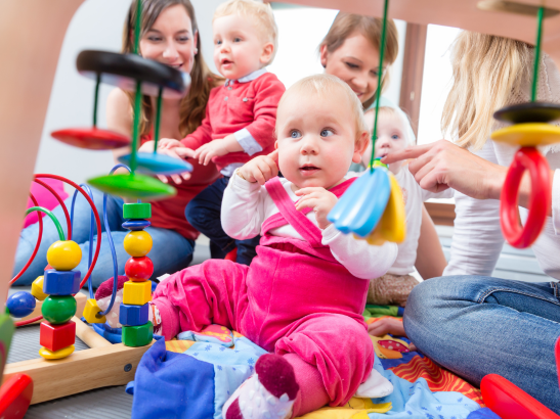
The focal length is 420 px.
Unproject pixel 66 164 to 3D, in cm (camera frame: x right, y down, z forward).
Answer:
(-111, -24, 218)

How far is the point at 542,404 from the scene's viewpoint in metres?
0.58

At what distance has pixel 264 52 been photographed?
1363 millimetres

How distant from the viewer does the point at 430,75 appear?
225cm

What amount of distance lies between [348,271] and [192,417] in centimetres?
35

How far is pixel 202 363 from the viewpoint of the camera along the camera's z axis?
60 centimetres

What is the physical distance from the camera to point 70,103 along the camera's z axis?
2.11 meters

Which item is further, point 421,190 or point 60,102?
point 60,102

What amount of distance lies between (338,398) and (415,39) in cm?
211

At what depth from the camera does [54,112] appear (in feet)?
6.93

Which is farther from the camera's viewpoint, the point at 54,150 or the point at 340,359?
the point at 54,150

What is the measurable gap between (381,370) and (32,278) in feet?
3.45

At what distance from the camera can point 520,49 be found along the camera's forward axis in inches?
31.3

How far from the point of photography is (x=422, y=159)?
25.9 inches

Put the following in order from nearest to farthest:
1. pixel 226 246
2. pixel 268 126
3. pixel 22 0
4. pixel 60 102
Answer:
pixel 22 0 < pixel 268 126 < pixel 226 246 < pixel 60 102

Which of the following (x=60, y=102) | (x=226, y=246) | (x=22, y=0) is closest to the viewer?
(x=22, y=0)

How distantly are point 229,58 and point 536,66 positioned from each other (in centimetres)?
110

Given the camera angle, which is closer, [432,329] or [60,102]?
[432,329]

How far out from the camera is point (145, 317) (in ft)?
2.21

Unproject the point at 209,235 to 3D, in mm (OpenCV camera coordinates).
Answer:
(-235, 87, 1397)

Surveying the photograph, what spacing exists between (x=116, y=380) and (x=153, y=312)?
0.41ft

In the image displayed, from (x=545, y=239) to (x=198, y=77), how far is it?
117 cm

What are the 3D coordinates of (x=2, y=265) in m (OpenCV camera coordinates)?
(-0.24, 0.05, 0.36)
